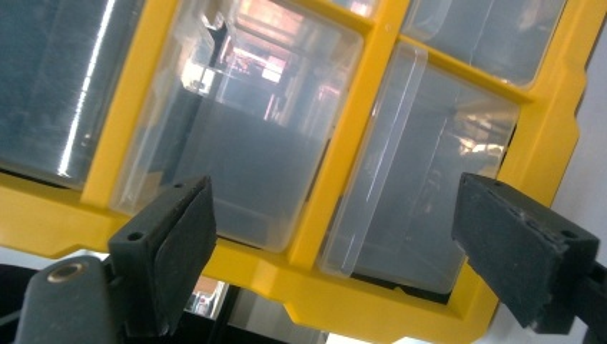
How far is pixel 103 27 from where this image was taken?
0.130 m

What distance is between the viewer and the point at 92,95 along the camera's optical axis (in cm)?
13.1

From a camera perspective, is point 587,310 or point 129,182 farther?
point 129,182

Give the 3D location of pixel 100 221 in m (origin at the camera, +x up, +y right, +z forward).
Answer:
(-0.020, -0.083, 0.126)

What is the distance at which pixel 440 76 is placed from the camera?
0.156 metres

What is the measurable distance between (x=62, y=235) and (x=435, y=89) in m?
0.181

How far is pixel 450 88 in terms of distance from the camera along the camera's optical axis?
0.519ft

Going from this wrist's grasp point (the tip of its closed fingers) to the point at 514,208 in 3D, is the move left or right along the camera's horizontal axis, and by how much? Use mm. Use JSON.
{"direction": "right", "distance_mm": 43}

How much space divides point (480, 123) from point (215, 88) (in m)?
0.136

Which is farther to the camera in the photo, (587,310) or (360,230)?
(360,230)

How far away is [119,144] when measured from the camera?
0.128 m

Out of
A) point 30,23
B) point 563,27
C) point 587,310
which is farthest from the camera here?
point 563,27

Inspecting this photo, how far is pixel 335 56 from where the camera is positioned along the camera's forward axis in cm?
14.9

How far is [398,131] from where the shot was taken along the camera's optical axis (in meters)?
0.147

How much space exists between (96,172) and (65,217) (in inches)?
0.82

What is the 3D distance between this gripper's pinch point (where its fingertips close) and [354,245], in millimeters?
46

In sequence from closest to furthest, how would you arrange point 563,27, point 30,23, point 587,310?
point 587,310 → point 30,23 → point 563,27

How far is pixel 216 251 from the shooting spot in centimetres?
14.0

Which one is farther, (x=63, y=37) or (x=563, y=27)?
(x=563, y=27)

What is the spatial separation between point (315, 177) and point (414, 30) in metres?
0.082

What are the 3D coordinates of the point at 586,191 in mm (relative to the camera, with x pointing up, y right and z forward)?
(-9, 133, 145)

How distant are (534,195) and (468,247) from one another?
9.2 cm

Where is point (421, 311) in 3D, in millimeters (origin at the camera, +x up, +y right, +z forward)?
(-70, 59, 154)

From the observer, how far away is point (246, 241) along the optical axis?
0.149 meters

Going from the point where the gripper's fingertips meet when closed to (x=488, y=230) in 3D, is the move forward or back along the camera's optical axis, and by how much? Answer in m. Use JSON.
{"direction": "back", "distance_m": 0.028}

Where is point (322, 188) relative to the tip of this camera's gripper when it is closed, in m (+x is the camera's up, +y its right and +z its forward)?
(0.000, -0.001, 0.034)

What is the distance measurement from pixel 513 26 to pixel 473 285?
13.9 cm
